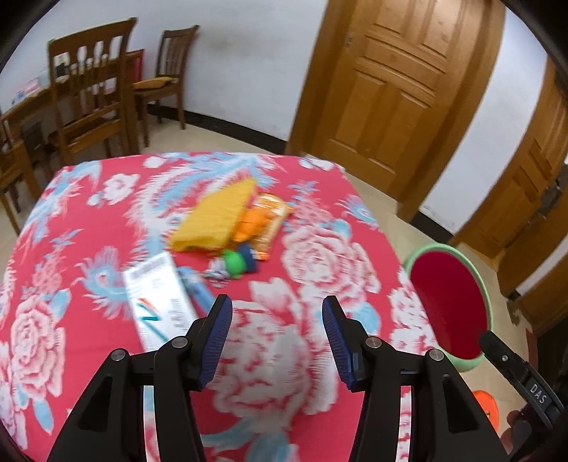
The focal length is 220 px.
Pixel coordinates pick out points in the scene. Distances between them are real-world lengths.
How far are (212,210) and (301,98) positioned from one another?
4.201 feet

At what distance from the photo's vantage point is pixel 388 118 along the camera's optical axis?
113.2cm

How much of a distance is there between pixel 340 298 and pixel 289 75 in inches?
54.60

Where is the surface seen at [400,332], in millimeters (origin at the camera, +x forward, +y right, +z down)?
(202, 134, 98)

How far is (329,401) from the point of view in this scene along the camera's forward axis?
148 millimetres

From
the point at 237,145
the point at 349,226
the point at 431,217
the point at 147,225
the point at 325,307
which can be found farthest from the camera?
the point at 237,145

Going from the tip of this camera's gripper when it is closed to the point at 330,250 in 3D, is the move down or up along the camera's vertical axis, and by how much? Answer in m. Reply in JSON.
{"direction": "up", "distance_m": 0.026}

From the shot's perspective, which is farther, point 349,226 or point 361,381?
point 349,226

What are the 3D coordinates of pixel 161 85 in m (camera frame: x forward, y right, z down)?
(1.092, -0.843, -1.132)

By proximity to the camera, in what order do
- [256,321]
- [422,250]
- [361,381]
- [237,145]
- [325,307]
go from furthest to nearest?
[237,145], [422,250], [256,321], [325,307], [361,381]

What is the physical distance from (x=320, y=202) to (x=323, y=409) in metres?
0.26

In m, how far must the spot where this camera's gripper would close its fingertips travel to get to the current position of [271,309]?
0.07

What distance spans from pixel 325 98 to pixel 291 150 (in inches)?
17.64

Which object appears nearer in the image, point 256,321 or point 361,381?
point 361,381

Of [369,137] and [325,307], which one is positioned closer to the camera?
[325,307]

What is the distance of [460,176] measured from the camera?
0.93 m

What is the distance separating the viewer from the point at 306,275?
226mm

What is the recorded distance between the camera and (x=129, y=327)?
0.489 ft

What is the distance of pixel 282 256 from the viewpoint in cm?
23.5

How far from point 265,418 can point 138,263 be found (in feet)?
0.61

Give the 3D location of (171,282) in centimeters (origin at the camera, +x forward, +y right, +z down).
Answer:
(16.3, -8.9, 3.2)

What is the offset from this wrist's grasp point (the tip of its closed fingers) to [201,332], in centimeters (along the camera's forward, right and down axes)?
(-4.8, -3.2, 0.2)

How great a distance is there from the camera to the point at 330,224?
0.29m

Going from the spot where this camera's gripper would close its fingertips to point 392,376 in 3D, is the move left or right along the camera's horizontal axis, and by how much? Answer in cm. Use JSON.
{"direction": "right", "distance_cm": 3.7}

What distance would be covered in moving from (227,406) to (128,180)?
316 mm

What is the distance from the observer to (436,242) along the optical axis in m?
1.27

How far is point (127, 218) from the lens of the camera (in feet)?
0.72
